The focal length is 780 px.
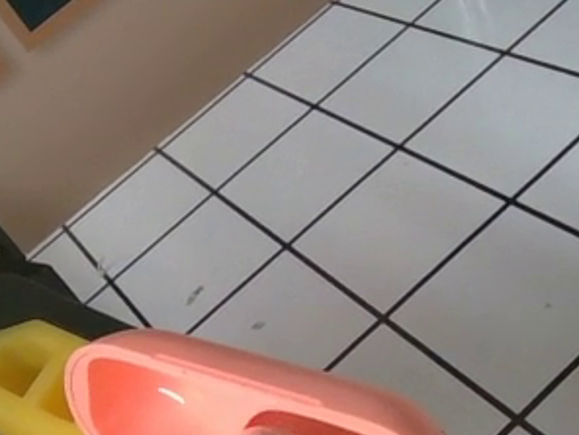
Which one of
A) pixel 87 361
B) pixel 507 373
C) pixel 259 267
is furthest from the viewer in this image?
pixel 259 267

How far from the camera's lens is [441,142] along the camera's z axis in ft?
1.660

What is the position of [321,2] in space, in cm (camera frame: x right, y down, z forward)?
(2.8, -18.7, 71.0)

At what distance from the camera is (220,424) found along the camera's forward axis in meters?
0.107

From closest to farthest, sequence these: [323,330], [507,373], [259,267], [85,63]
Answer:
[507,373], [323,330], [259,267], [85,63]

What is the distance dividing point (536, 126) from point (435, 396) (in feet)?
0.633

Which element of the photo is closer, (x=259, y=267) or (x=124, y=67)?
(x=259, y=267)

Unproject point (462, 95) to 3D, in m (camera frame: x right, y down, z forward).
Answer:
(0.115, -0.080, 0.531)

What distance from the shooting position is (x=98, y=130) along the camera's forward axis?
70.1cm

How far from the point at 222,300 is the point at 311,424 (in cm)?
39.2

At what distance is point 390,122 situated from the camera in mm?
544

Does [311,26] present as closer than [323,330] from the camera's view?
No

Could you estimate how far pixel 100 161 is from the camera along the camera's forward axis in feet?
2.331

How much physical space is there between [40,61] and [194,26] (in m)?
0.143

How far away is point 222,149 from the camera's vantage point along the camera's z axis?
611 millimetres

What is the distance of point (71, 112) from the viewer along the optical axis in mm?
684

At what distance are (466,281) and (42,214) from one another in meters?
0.425

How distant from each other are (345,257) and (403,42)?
0.702 feet

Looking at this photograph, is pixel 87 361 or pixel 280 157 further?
pixel 280 157

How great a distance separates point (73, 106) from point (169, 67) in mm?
95

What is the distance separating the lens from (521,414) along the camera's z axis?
0.349 m

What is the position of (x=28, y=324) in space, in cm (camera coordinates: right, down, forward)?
(-4.7, 1.9, 13.7)

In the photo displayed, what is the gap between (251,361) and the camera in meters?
0.104
